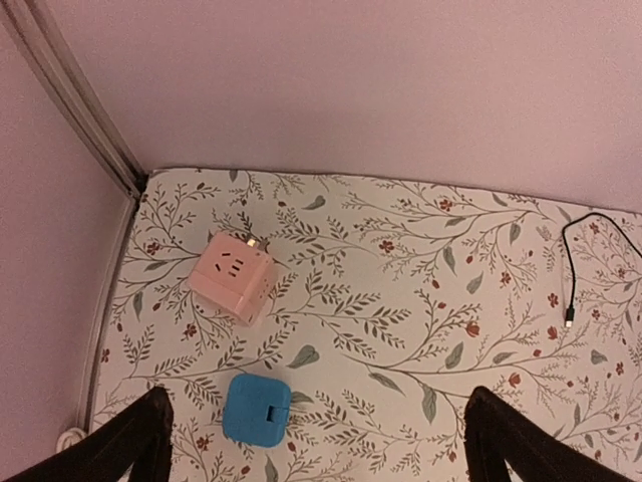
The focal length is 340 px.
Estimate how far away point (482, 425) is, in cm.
8.1
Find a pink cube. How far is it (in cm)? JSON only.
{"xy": [233, 276], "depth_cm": 28.3}
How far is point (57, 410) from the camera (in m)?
0.276
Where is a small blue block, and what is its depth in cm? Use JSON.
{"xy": [258, 408], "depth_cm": 27.6}
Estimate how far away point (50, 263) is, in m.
0.285
